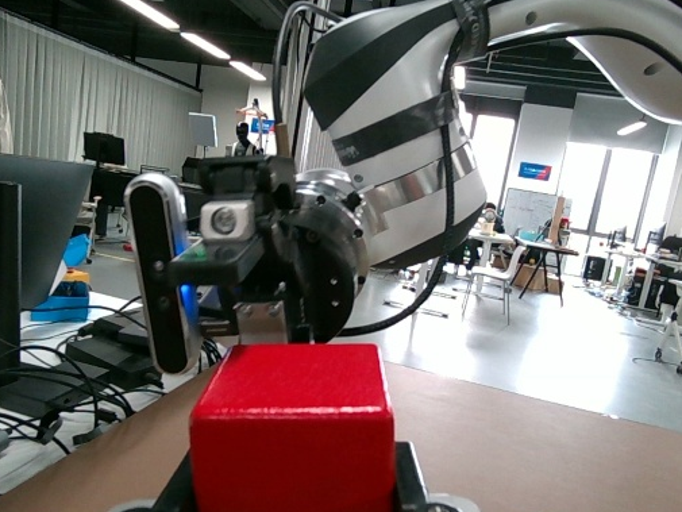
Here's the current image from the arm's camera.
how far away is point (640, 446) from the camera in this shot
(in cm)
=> ~102.2 cm
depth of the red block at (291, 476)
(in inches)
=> ~4.9 in
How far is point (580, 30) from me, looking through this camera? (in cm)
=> ~34.3 cm
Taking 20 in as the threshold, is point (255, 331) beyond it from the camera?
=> no
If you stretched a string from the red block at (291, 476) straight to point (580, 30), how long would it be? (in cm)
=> ~34.0 cm
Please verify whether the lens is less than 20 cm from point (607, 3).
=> no
